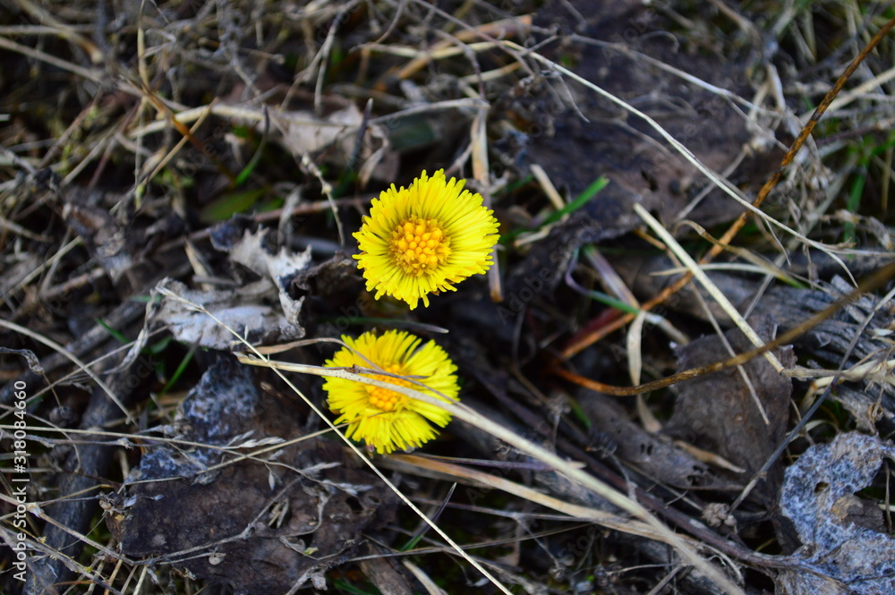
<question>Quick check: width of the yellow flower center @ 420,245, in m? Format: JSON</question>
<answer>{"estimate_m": 0.010}</answer>
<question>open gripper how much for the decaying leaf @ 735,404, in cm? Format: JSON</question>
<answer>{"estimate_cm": 2.4}</answer>
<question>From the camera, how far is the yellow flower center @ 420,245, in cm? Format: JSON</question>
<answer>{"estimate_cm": 11.7}</answer>
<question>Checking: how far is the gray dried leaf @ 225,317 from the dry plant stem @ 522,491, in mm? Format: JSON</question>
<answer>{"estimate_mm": 63}</answer>
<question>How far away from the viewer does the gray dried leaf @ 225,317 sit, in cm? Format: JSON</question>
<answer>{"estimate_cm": 12.6}</answer>
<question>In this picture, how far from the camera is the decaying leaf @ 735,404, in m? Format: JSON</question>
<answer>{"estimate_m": 0.127}</answer>
